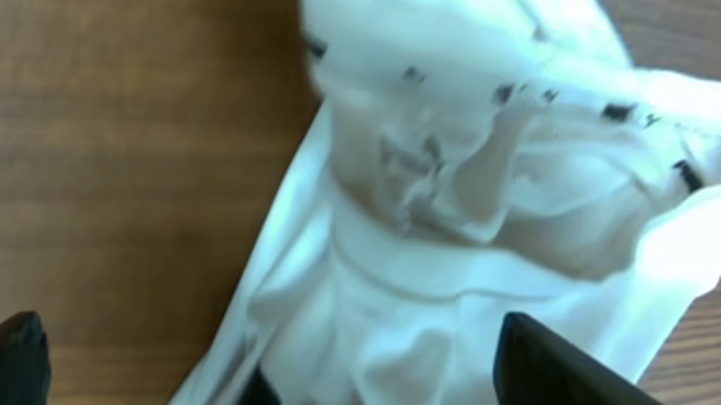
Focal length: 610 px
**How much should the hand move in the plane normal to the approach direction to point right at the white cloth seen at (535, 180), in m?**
Right by 0.077 m; down by 0.021 m.

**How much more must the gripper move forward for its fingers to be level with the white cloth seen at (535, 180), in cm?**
Roughly 8.5 cm.

